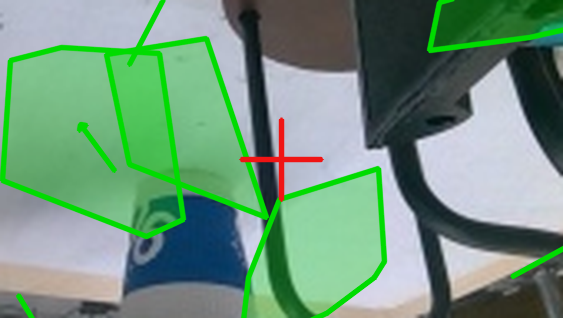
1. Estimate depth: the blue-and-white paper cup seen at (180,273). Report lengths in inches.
About 14.7 inches
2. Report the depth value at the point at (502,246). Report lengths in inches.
About 6.8 inches
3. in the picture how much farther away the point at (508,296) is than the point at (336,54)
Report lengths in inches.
About 85.3 inches
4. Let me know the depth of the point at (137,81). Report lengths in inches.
About 12.8 inches
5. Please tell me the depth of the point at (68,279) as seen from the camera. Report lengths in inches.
About 21.5 inches
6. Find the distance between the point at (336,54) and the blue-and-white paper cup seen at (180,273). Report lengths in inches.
About 5.6 inches
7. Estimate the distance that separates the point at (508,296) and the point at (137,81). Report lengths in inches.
About 91.5 inches
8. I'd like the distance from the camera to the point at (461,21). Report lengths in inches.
About 3.0 inches
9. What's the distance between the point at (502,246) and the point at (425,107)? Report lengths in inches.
About 3.5 inches
